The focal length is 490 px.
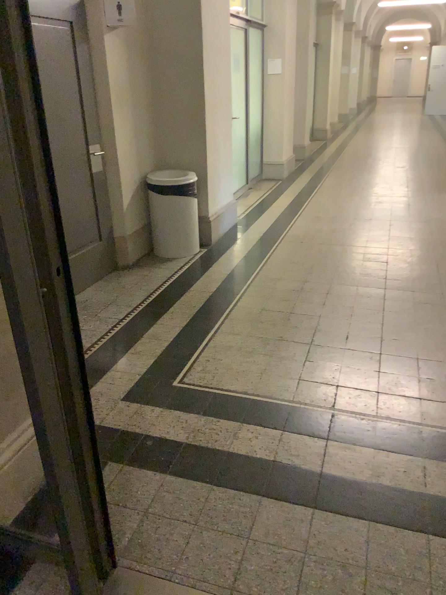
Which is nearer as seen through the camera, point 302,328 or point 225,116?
point 302,328

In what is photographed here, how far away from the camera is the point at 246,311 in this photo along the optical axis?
3.44 m

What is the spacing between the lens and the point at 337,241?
4.81m

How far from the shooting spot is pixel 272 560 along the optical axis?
65.0 inches

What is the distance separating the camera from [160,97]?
14.8 feet

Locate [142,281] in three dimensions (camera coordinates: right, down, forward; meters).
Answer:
(-0.66, -0.08, 4.02)

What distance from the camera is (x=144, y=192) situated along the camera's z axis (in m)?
4.43

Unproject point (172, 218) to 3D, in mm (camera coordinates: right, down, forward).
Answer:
(-448, -647, 4395)

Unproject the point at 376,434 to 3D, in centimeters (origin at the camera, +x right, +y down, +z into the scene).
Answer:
(69, 65, 222)

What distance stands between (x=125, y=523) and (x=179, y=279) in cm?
244

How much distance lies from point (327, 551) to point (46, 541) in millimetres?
974

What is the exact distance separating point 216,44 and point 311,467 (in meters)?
3.73

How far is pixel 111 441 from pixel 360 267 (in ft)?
8.87

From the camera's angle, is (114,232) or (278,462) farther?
(114,232)

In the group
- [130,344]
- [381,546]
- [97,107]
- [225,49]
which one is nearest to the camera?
[381,546]

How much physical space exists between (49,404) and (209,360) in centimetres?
172

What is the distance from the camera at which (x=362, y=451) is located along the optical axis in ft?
6.97

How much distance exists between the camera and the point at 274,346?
9.78 ft

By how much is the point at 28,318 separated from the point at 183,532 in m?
1.09

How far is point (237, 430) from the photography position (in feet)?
7.46

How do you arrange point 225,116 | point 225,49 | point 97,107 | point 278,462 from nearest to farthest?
1. point 278,462
2. point 97,107
3. point 225,49
4. point 225,116

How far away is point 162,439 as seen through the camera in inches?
87.8

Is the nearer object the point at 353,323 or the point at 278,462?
the point at 278,462
